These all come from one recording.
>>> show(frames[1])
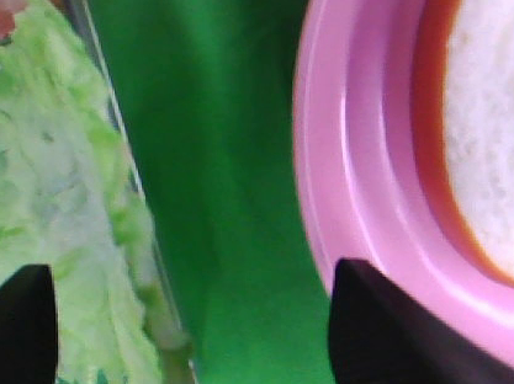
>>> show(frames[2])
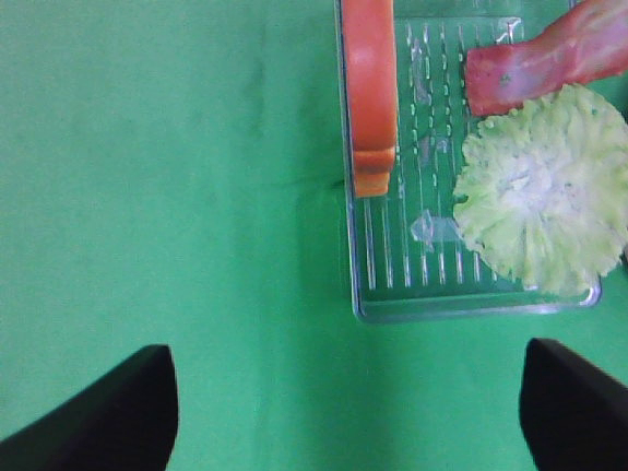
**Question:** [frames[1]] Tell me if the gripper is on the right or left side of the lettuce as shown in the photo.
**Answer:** Right

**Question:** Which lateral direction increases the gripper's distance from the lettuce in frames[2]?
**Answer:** Left

